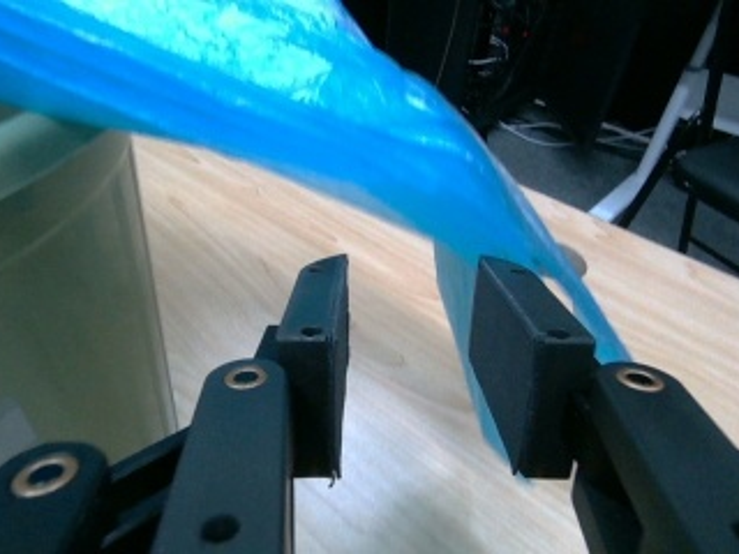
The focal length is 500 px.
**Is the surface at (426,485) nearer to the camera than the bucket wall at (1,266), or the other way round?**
the bucket wall at (1,266)

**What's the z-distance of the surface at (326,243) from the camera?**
That's 0.397 metres.

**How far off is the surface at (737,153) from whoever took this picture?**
Its depth is about 0.962 metres.

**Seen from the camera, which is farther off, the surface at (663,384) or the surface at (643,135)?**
That would be the surface at (643,135).

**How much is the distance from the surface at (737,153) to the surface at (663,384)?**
It's about 1.142 metres.

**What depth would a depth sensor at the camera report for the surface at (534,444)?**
0.078 metres from the camera.

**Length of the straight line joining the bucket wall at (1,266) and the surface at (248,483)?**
Straight line: 0.095 metres.

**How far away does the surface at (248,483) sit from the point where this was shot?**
Around 0.051 metres.

